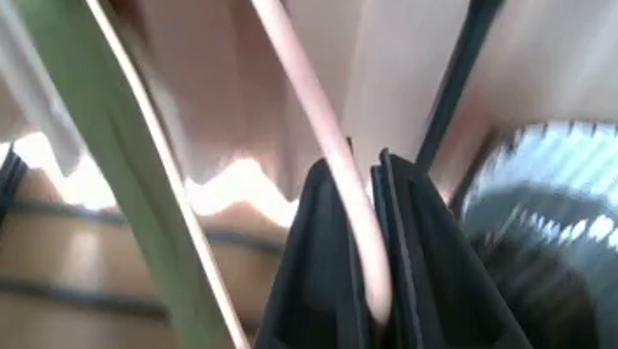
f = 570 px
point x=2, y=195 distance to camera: 110 centimeters.
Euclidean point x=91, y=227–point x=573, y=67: 87 centimeters.
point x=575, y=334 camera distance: 88 centimeters.
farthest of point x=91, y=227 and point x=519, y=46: Point x=91, y=227.
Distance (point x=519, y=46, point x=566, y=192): 25 centimeters.
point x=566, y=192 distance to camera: 86 centimeters.
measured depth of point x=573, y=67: 75 centimeters.
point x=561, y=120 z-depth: 84 centimeters.
